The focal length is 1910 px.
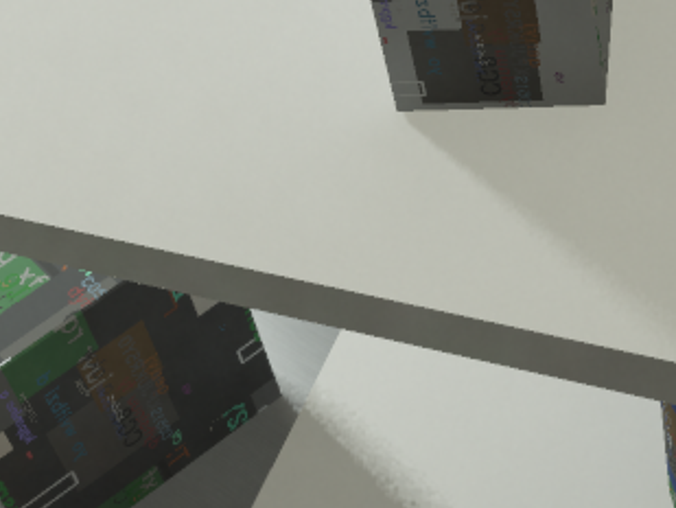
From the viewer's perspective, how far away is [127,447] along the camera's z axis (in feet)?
2.085

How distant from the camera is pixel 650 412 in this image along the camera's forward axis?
0.625 meters

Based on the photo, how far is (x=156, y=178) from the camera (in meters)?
0.357

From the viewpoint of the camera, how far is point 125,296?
594 millimetres

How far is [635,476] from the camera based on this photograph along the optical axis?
0.610 meters

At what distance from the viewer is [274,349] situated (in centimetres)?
68.8

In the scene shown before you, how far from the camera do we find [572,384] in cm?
63.8
